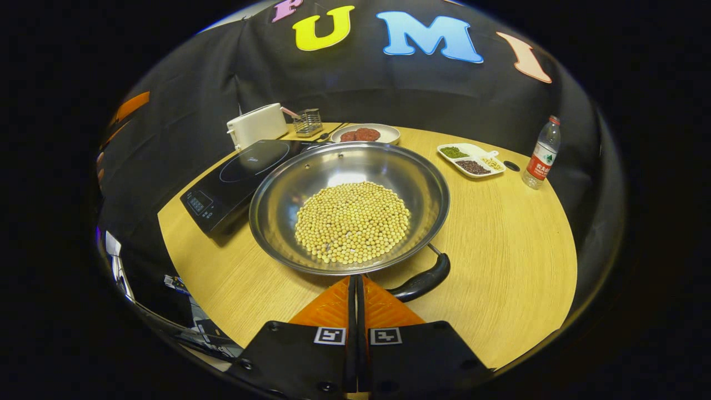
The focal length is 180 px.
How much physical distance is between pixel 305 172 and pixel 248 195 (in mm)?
117

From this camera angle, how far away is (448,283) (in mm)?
183

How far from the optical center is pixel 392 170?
0.980 feet

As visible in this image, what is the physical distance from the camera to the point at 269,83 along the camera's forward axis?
662mm

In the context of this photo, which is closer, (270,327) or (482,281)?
(270,327)

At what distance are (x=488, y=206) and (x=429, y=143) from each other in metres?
0.31

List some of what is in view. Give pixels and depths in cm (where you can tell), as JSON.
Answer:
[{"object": "wire holder", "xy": [309, 121]}, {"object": "black induction cooktop", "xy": [239, 178], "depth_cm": 32.2}, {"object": "water bottle", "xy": [541, 153]}, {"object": "round wooden table", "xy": [500, 250], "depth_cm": 20.1}, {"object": "white toaster", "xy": [258, 126], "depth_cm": 51.0}, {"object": "steel pot", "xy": [350, 208], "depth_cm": 28.0}]

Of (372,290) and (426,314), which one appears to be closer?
(372,290)

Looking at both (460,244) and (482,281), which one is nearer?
(482,281)

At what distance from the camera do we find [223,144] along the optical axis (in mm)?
901

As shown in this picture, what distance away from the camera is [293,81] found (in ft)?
2.08

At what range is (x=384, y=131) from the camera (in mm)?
553

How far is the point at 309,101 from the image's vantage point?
27.79 inches

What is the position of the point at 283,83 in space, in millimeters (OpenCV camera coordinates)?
(-375, -698, 652)

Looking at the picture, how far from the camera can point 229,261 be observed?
0.735 feet

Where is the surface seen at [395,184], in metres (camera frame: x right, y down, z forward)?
(0.065, -0.037, 0.294)

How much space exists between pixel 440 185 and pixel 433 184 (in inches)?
0.69

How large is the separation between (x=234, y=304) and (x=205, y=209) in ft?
0.69
